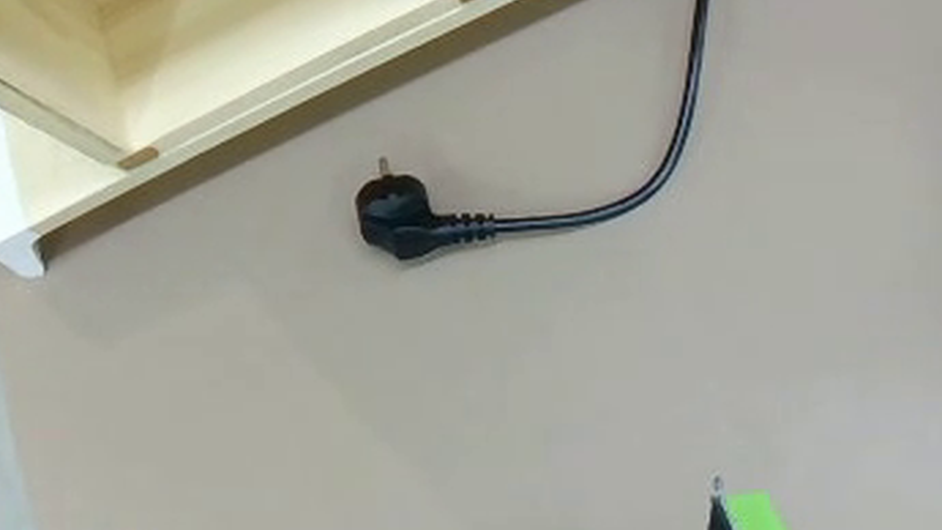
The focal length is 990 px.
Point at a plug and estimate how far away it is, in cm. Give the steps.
Location: (397, 219)
Edge pixels: (359, 192), (457, 245)
Apparent span = sqrt((457 - 359)**2 + (245 - 192)**2) = 111 px
Physical span ~ 5.5 cm
Depth = focal length * physical span / apparent span = 990 * 5.5 / 111 = 49.1 cm
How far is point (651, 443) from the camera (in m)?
0.446
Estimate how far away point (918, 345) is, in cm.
41.0
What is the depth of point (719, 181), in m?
0.460
